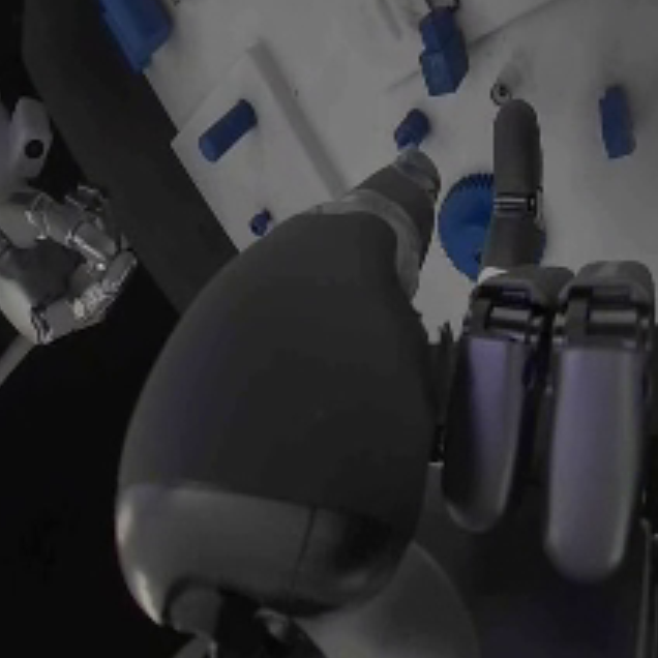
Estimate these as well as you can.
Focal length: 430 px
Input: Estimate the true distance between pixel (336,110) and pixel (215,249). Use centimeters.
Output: 24.8cm
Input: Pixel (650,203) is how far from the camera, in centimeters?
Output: 14.9cm
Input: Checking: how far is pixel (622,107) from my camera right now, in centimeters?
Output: 12.1cm
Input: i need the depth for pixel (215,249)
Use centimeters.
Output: 43.6cm
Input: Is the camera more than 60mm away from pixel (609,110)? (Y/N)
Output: Y
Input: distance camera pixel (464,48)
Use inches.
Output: 5.9in
